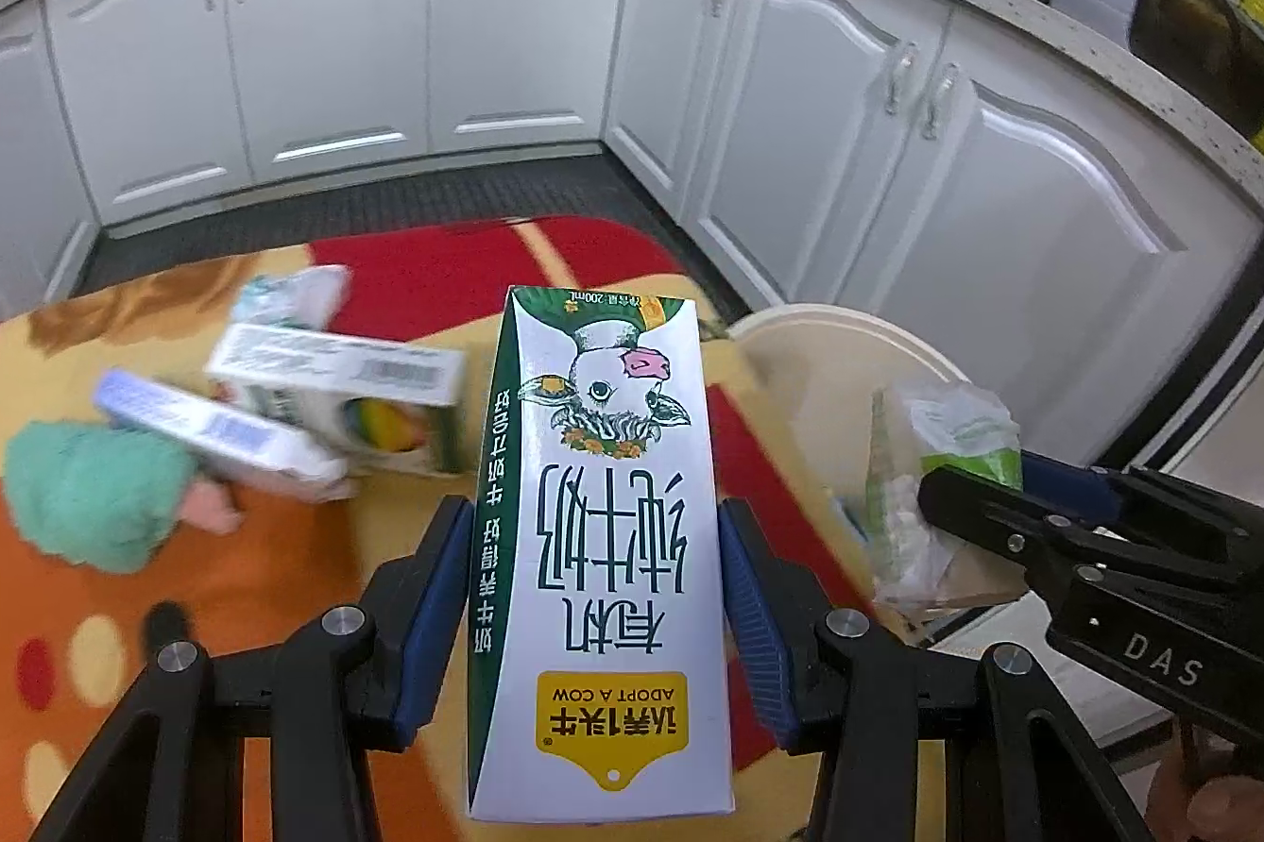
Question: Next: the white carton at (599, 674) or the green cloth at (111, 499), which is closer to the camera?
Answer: the white carton

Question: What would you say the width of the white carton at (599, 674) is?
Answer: 4.6 cm

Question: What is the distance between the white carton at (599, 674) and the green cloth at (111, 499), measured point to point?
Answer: 18.5 cm

